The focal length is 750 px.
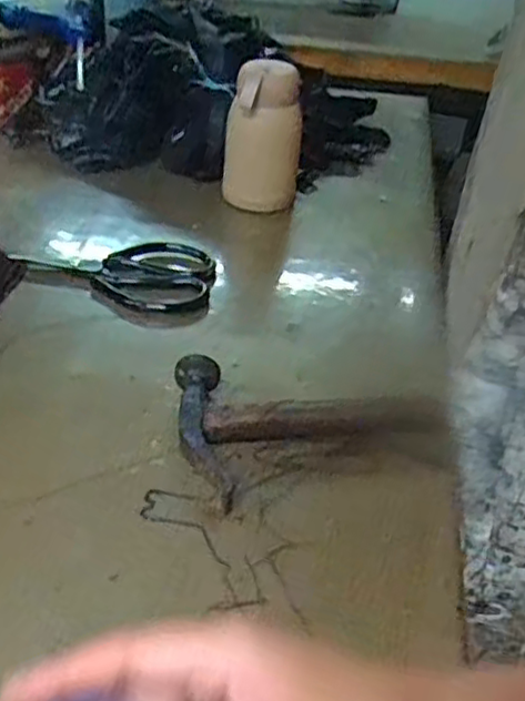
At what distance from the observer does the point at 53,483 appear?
46.7 cm

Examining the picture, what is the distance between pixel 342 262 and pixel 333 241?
25 millimetres

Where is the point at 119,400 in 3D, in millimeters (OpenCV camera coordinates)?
(-105, 37, 543)

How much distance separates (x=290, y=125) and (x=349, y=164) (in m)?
0.15

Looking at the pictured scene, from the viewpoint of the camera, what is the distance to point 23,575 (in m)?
0.41

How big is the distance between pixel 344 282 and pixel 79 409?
0.39m

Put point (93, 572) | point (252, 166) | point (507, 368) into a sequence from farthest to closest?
point (252, 166)
point (507, 368)
point (93, 572)

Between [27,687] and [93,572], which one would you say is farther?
[93,572]

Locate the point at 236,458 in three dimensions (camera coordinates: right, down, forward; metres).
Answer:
(-0.017, 0.072, 0.491)

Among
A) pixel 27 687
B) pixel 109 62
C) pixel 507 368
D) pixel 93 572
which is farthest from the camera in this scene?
pixel 109 62

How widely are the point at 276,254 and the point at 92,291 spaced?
270 mm

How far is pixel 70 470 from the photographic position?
477 millimetres

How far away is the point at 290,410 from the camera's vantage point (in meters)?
0.51

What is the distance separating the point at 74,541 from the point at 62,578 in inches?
1.12

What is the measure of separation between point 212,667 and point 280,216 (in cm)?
61.7

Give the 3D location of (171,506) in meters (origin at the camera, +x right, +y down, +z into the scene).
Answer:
(-0.057, 0.097, 0.460)

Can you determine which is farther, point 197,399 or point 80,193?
point 80,193

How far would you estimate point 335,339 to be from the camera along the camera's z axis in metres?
0.86

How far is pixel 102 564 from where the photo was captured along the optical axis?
16.68 inches

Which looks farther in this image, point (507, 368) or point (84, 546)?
point (507, 368)

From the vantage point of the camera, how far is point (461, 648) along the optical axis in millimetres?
403

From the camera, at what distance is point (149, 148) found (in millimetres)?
841

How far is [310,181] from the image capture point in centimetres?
87.2
